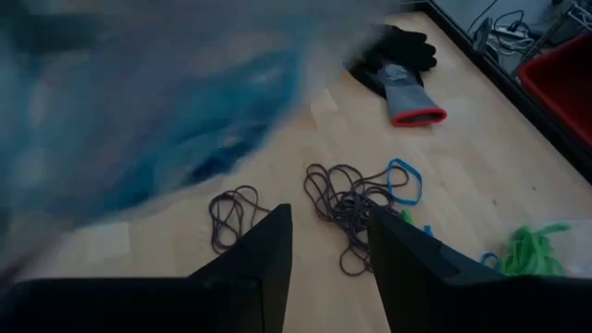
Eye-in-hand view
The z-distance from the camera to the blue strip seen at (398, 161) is 41.3 cm.
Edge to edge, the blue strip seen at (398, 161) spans 4.8 cm.
